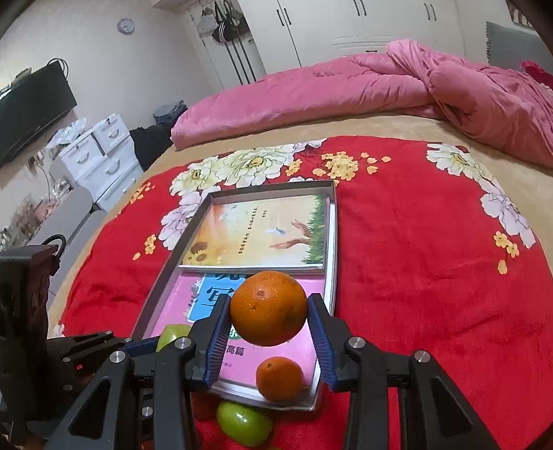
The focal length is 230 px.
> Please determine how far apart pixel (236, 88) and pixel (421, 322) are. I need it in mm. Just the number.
936
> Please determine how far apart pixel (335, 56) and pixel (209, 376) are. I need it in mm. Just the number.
2677
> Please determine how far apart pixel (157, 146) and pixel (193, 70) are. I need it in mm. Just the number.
1821
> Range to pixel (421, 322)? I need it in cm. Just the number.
17.3
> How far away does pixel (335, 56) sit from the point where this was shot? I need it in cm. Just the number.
186.4
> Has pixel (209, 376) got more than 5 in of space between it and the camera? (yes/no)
no
